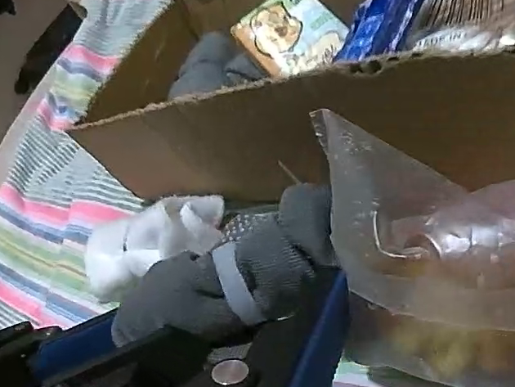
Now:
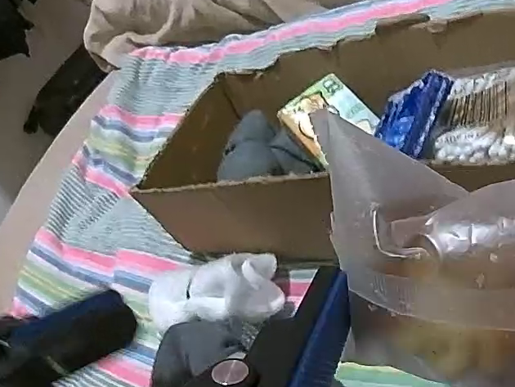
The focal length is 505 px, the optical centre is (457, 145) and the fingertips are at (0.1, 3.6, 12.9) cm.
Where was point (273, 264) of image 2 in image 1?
[220, 209]
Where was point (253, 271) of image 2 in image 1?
[194, 216]
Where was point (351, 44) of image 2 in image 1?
out of view
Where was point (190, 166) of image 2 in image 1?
[139, 98]
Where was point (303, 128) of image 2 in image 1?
[260, 44]
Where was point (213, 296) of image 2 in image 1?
[148, 247]
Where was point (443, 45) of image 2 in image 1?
out of view
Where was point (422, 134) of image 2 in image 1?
[395, 36]
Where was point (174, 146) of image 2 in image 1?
[121, 75]
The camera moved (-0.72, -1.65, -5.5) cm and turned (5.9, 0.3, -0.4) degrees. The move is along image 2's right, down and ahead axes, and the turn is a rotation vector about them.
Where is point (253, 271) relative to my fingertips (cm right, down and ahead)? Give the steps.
Same point in image 1: (194, 216)
Lens distortion: too large to triangulate
Depth by eye ≈ 24.8 cm
Right of the camera ≈ -10.9 cm
Down from the camera ≈ 6.7 cm
Offset = (right, down, depth) - fingertips = (-10.9, 6.7, 24.8) - (0.1, 3.6, 12.9) = (-11.0, 3.1, 11.9) cm
Between the fingers? no
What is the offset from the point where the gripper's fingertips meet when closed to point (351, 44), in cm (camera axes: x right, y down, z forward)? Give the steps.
Same point in image 1: out of view, so can't triangulate
Depth by eye ≈ 31.2 cm
Right of the camera ≈ -6.8 cm
Down from the camera ≈ -6.4 cm
Offset = (right, down, depth) - fingertips = (-6.8, -6.4, 31.2) - (0.1, 3.6, 12.9) = (-6.9, -10.0, 18.3) cm
Between the fingers? no
